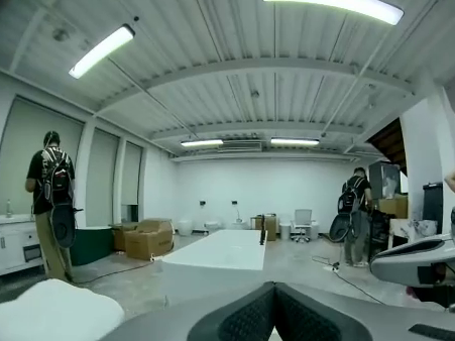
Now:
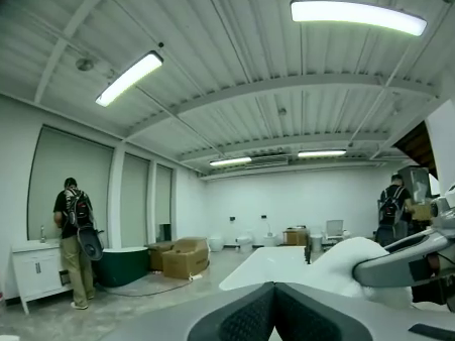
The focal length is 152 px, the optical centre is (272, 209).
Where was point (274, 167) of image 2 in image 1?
[247, 153]
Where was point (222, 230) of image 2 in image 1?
[191, 214]
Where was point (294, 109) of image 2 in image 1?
[267, 93]
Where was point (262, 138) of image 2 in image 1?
[235, 121]
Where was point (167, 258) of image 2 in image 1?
[129, 238]
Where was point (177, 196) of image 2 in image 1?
[145, 176]
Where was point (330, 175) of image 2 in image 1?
[303, 164]
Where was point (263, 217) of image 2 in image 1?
[234, 203]
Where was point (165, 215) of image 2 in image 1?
[133, 195]
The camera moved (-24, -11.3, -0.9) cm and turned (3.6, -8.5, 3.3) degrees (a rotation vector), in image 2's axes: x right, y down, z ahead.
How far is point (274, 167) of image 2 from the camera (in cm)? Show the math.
Same point in image 1: (247, 153)
Lens distortion: small
Corrected for the turn = (247, 153) rotated by (-3.6, 8.5, -3.3) degrees = (267, 165)
Disparity in x = 267 - 274 = -7 px, too small to triangulate
Depth by eye ≈ 469.1 cm
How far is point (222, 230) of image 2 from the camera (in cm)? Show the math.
Same point in image 1: (191, 214)
Lens distortion: too large to triangulate
Depth by eye ≈ 530.1 cm
